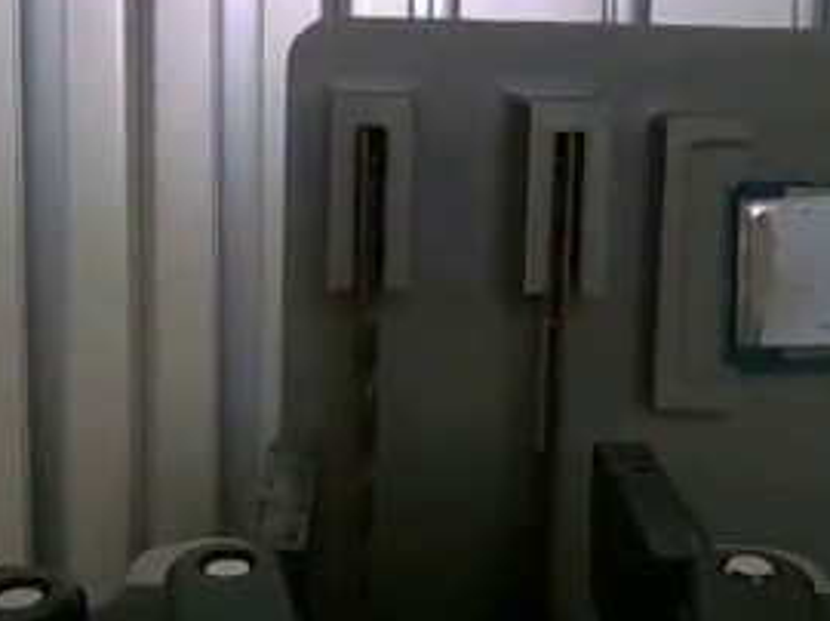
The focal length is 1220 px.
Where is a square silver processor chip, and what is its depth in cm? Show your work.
Position in the image: (819, 247)
Edges: (822, 185), (822, 361)
Size in the image = 361 - 185 = 176 px
Physical size ≈ 3.5 cm
Distance = focal length × physical size / size in the image = 1220 × 3.5 / 176 = 24.3 cm
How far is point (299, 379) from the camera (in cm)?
24.3
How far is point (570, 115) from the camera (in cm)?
22.1
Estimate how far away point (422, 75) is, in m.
0.237
